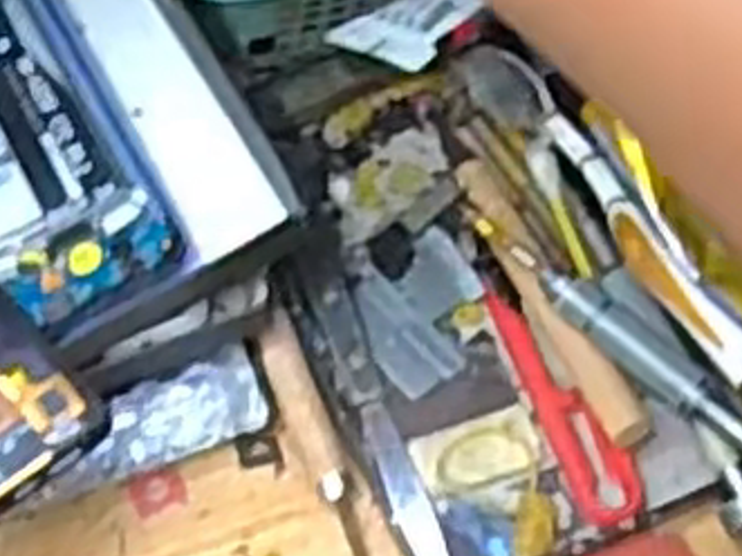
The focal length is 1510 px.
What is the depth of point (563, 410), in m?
0.420
